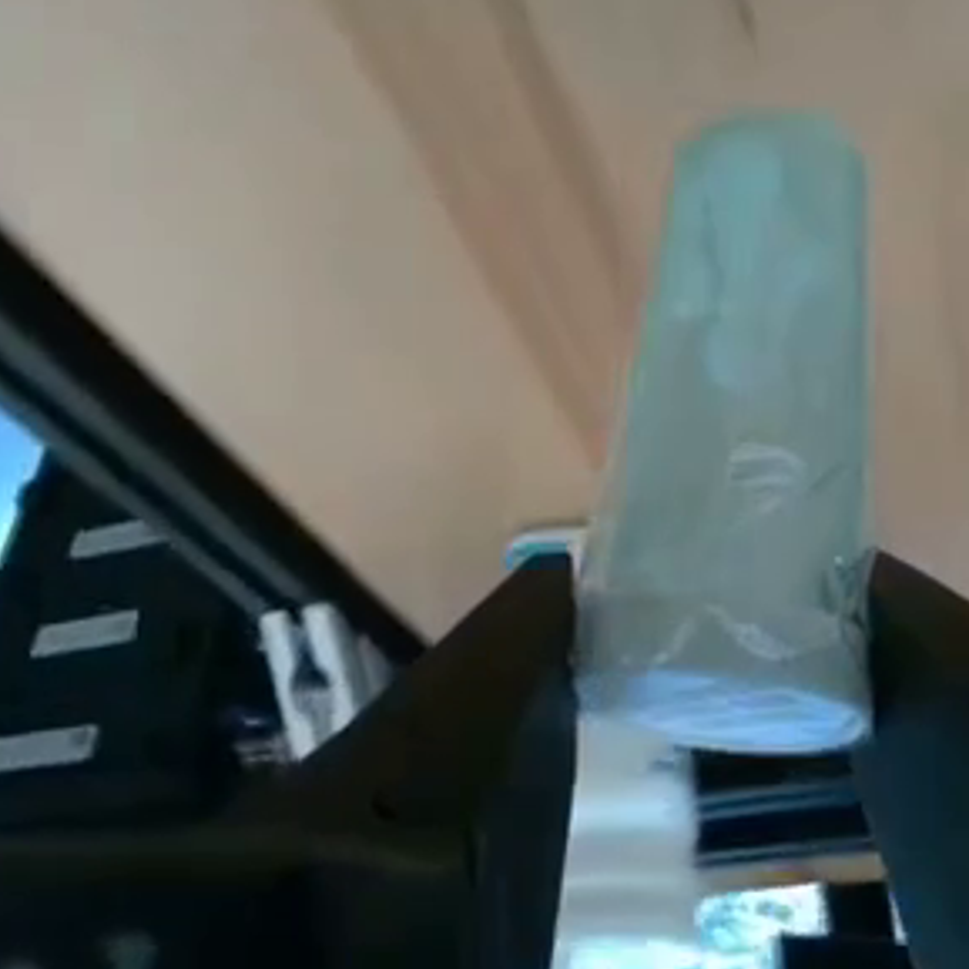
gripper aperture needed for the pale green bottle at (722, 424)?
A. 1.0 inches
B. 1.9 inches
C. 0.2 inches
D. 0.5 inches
A.

